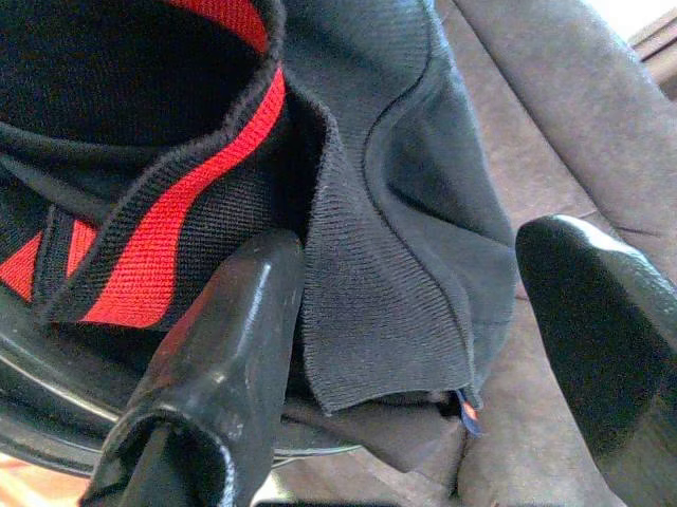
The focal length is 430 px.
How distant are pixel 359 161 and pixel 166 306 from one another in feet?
0.216

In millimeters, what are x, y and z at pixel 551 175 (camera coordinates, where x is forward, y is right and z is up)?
(863, 429, 142)

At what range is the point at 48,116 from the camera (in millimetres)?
97

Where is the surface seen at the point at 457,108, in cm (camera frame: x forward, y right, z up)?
(13.8, 3.8, 4.4)

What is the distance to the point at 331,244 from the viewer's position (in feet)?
0.346

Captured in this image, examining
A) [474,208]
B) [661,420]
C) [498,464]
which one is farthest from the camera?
[498,464]

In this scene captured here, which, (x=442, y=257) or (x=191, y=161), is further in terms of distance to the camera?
(x=442, y=257)

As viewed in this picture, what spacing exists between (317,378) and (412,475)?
1.980 feet

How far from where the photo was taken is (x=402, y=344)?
4.82 inches

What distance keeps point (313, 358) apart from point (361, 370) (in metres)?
0.016

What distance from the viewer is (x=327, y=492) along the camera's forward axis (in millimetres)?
729

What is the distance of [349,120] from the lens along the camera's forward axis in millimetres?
123

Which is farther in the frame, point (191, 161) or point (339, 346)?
point (339, 346)

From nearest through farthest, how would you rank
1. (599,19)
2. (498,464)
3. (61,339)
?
(61,339)
(498,464)
(599,19)

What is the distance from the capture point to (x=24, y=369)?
3.59 inches

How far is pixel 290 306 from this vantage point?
0.081 metres

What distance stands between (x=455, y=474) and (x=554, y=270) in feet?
2.197

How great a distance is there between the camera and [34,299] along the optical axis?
89 mm

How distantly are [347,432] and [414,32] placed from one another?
11.2 centimetres

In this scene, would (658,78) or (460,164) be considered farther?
(658,78)

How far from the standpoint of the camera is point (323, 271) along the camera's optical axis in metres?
0.107

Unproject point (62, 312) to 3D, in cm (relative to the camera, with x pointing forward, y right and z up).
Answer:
(8.5, -5.5, -1.3)

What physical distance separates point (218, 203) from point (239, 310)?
3.6cm
